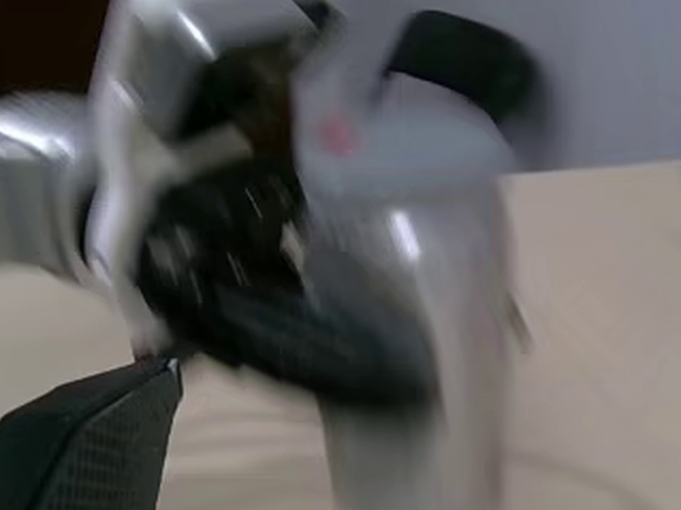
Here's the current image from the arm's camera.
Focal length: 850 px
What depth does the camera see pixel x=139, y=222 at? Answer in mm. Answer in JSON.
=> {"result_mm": 254}
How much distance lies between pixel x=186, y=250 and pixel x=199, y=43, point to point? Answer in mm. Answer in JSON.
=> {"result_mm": 61}
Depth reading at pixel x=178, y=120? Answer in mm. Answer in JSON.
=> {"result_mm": 230}
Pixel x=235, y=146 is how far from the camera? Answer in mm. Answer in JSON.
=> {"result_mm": 251}
